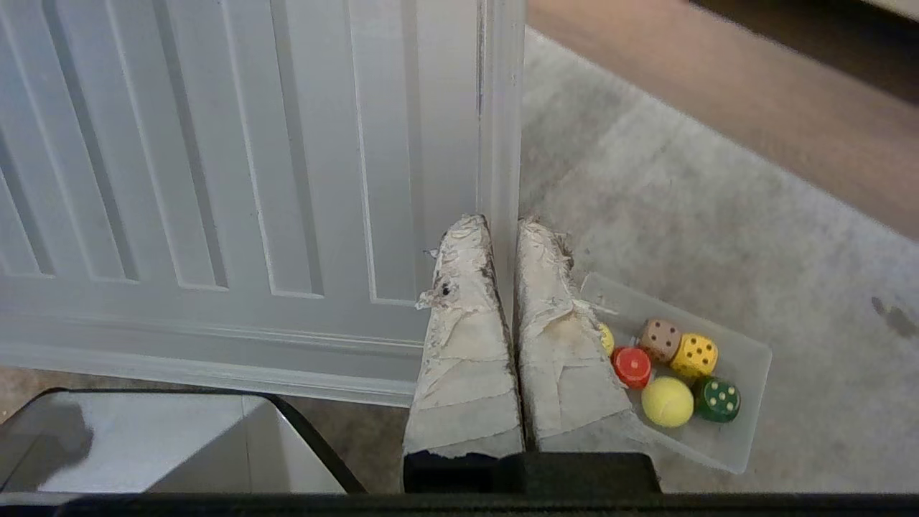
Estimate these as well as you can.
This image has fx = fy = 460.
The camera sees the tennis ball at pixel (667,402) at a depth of 62.1 centimeters.
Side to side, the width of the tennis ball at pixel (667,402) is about 6.6 centimeters.
